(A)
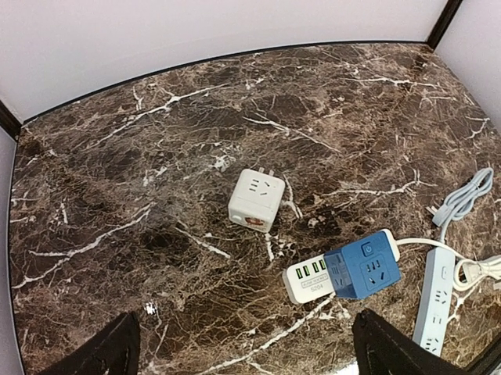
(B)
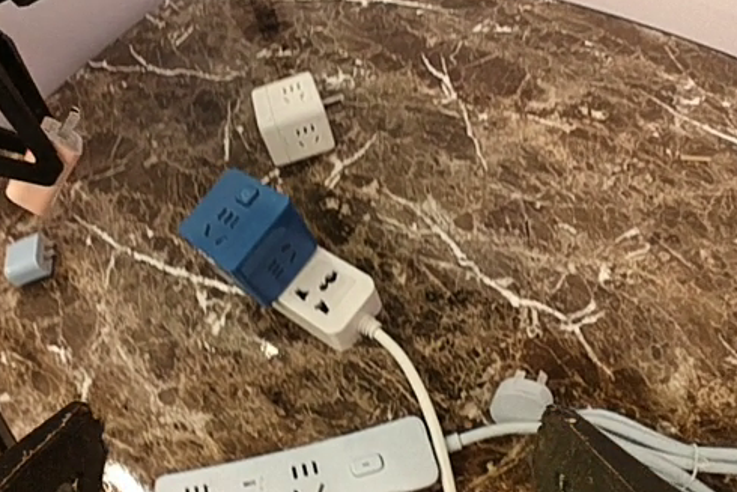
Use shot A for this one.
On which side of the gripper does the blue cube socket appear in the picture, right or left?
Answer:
right
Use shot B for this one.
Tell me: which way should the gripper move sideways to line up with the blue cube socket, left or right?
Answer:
left
